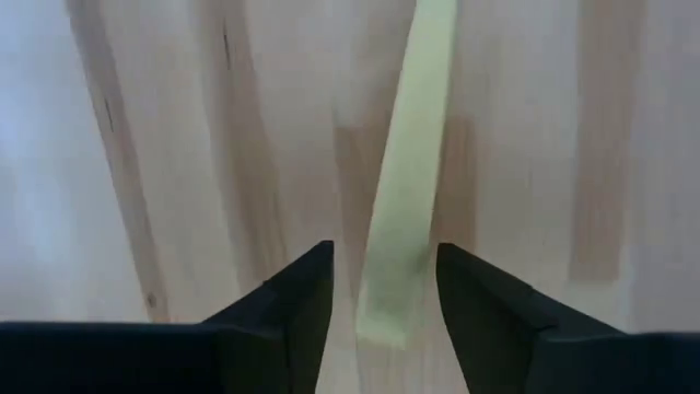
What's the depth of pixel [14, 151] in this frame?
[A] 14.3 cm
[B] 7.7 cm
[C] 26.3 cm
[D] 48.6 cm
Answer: A
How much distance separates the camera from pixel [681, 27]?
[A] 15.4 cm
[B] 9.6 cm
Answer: B
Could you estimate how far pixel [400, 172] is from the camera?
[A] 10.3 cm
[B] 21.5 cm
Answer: A
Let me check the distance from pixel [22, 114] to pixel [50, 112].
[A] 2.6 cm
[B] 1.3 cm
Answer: B
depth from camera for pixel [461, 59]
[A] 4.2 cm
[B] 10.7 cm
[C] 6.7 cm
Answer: B
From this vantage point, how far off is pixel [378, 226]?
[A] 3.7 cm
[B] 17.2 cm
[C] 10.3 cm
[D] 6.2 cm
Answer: C
